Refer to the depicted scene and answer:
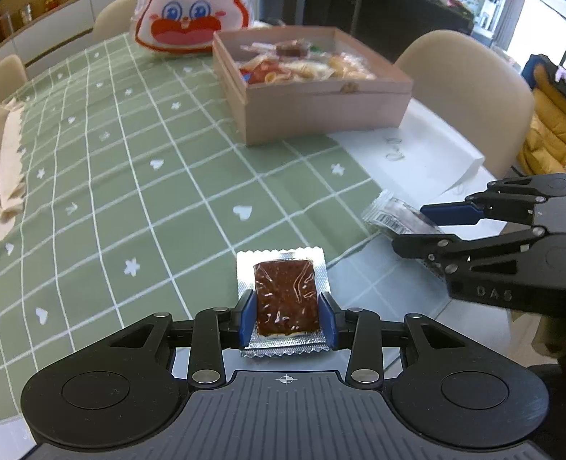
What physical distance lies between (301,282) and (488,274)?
0.351ft

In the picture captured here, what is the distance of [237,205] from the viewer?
219 mm

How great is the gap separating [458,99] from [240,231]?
0.627 m

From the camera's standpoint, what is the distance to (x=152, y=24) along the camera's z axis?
317 millimetres

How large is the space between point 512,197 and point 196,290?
237 mm

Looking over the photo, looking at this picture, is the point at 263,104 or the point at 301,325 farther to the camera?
the point at 263,104

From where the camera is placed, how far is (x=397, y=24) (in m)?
1.469

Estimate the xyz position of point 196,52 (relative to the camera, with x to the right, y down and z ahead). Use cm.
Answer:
(-15.2, -31.2, 38.2)

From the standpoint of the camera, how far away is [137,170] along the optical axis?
0.774 feet

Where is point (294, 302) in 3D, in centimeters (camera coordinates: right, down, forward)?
(0.7, 4.2, 15.4)

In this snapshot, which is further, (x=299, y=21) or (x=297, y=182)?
(x=299, y=21)

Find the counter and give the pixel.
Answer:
(56,38)

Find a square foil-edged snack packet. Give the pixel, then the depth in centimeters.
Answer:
(285, 299), 15.5 centimeters

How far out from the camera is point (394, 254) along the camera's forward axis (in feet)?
0.674

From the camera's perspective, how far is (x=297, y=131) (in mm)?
264

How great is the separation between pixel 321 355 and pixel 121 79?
49.2 cm

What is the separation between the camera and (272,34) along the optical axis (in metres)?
0.326

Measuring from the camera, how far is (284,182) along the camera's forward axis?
235 mm

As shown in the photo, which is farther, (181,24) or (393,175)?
(181,24)
